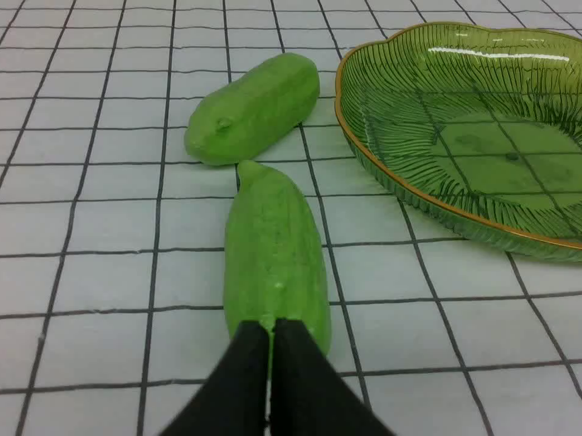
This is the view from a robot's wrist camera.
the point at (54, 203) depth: 0.313 meters
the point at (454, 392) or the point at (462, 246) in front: The point at (454, 392)
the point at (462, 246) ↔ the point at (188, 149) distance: 0.171 meters
